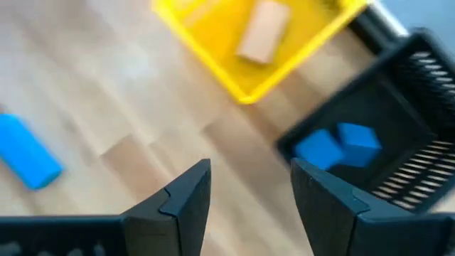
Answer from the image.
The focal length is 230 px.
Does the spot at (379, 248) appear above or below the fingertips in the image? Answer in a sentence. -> The spot at (379, 248) appears below the fingertips in the image.
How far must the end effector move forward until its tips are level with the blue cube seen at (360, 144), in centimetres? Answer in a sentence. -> In the gripper's forward direction, the gap from the tips to the blue cube seen at (360, 144) measures 9.1 cm.
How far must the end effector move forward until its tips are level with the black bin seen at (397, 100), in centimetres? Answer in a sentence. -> In the gripper's forward direction, the gap from the tips to the black bin seen at (397, 100) measures 12.9 cm.
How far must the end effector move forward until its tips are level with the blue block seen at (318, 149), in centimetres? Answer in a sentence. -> In the gripper's forward direction, the gap from the tips to the blue block seen at (318, 149) measures 8.1 cm.
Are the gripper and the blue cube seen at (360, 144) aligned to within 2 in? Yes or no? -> No
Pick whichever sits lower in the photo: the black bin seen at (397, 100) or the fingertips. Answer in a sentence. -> The fingertips are lower in the photo.
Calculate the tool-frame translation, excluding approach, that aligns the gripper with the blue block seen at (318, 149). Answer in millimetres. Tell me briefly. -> Move 64 mm to the right and 29 mm down.
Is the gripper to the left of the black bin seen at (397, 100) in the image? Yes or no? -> Yes
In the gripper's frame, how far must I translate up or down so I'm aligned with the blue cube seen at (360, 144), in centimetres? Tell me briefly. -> Move 2.9 cm down.
